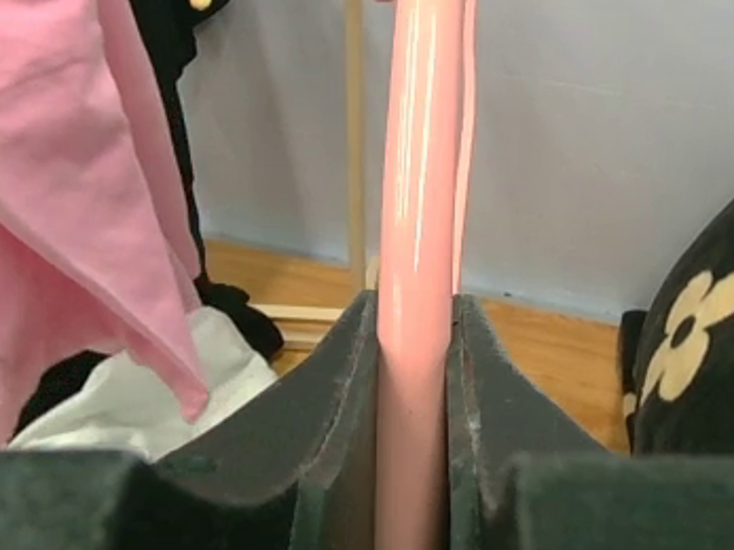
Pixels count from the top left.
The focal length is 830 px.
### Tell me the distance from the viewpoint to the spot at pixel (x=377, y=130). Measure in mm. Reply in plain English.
The spot at pixel (x=377, y=130) is at a depth of 852 millimeters.

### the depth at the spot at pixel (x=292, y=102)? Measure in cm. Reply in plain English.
Seen from the camera, the spot at pixel (x=292, y=102) lies at a depth of 88.2 centimeters.

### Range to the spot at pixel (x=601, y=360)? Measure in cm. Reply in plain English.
The z-distance from the camera to the spot at pixel (x=601, y=360) is 79.0 centimeters.

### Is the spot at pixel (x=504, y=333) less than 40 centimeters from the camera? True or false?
false

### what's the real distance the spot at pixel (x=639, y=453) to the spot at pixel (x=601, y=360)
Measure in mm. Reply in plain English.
As the crow flies, the spot at pixel (x=639, y=453) to the spot at pixel (x=601, y=360) is 277 millimeters.

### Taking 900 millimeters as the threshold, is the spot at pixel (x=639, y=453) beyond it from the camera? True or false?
false

